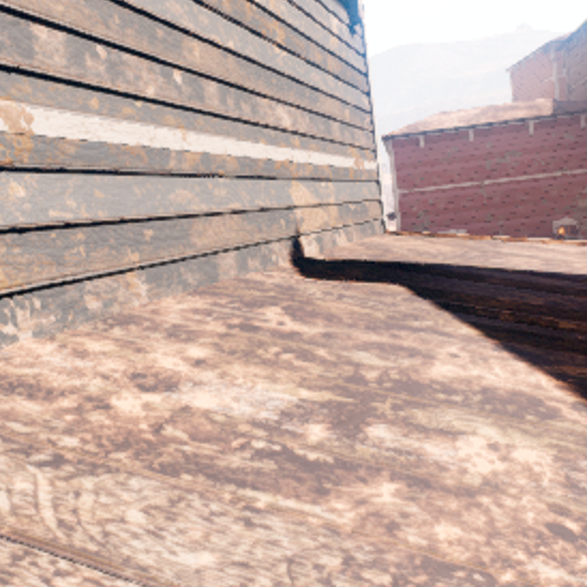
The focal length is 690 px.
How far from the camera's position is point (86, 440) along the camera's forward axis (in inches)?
64.7

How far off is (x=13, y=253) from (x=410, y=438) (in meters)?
1.46

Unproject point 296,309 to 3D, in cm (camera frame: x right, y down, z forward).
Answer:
(1, 6, 331)

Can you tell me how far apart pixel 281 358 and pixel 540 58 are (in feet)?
154

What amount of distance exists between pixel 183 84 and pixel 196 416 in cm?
225

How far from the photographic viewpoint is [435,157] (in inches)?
998

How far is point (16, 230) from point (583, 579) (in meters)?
1.97

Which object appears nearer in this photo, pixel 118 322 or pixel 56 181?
pixel 56 181

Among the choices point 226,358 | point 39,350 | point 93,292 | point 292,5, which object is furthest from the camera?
point 292,5

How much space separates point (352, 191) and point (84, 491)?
18.3 feet

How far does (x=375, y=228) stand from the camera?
24.8 feet

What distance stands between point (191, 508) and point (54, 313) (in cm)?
137

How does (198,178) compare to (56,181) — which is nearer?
(56,181)

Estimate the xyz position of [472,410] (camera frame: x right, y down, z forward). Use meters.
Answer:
(0.56, 0.36, 2.19)

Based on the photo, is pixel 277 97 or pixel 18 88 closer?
pixel 18 88

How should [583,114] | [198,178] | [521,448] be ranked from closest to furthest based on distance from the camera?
[521,448]
[198,178]
[583,114]

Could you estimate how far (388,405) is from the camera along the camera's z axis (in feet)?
7.06

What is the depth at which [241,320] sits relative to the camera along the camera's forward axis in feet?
9.72

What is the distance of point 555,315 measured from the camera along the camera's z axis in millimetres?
3933

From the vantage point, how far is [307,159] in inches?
213

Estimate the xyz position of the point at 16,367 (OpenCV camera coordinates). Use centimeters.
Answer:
(-84, 22, 209)

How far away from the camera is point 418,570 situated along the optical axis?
1267 millimetres

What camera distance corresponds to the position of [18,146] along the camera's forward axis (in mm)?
2378
